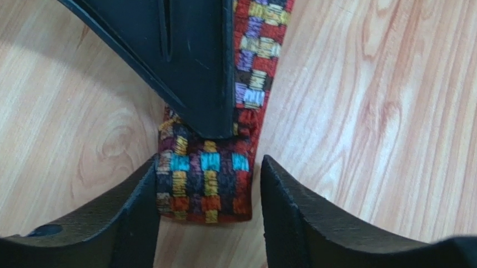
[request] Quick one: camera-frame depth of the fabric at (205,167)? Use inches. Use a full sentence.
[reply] In camera coordinates, the fabric at (205,167) has a depth of 5.2 inches.
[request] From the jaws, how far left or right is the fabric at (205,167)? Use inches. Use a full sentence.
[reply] Seen from the wrist camera, the fabric at (205,167) is offset from the fingertips by 0.1 inches left.
